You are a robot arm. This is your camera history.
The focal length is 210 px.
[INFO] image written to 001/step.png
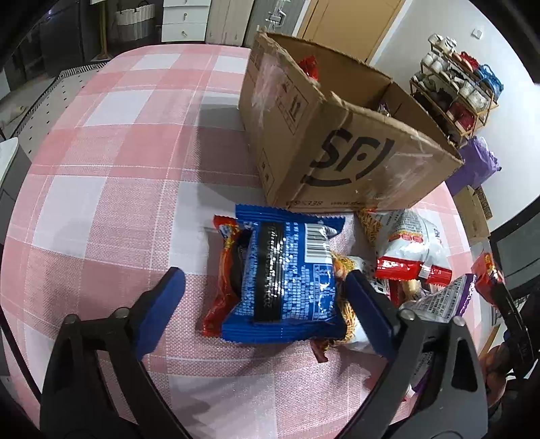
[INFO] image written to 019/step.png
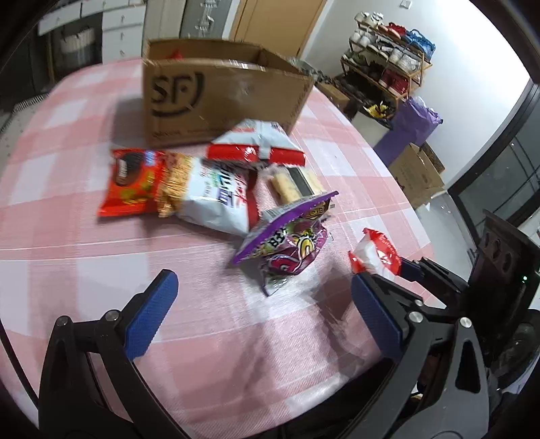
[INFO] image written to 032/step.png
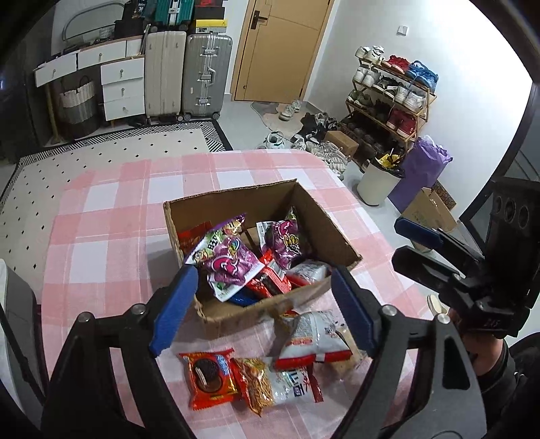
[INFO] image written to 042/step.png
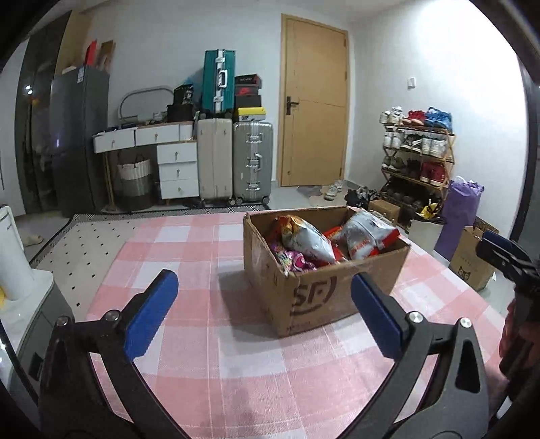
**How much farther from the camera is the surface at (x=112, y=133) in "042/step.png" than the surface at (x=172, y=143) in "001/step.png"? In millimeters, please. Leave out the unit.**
1271

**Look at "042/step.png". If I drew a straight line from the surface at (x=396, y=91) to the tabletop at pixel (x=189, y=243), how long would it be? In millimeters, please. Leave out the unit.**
2559

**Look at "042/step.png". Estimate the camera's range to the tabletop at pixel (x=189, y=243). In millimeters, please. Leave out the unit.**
493

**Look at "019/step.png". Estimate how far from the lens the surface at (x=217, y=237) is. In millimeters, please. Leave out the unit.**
220

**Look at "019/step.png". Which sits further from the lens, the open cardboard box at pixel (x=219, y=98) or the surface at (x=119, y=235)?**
open cardboard box at pixel (x=219, y=98)

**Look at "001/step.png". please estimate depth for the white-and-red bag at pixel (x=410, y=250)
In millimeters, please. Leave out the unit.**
141

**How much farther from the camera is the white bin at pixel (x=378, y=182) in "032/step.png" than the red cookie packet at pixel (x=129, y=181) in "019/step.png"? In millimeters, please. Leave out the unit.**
1140

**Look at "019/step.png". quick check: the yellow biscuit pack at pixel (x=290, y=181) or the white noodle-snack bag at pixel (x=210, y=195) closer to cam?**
white noodle-snack bag

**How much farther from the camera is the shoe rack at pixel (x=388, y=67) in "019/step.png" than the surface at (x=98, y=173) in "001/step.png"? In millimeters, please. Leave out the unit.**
1065

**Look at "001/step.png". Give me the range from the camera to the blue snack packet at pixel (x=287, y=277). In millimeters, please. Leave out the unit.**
114

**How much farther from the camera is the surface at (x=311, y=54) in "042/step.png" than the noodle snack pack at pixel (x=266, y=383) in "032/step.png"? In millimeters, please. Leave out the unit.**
1910

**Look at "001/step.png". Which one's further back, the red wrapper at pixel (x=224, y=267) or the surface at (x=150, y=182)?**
surface at (x=150, y=182)

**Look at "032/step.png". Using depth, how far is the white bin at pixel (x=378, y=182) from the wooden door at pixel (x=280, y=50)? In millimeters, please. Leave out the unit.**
1927

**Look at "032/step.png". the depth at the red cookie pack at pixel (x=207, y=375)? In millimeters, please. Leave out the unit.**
206

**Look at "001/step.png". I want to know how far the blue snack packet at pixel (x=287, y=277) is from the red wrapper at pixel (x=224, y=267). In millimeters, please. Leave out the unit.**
49

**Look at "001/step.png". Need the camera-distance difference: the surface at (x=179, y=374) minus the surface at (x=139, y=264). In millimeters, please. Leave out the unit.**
-32

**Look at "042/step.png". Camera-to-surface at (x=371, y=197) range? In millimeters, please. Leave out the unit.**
2033

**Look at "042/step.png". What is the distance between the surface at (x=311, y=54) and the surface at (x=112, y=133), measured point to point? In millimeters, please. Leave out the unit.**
2563

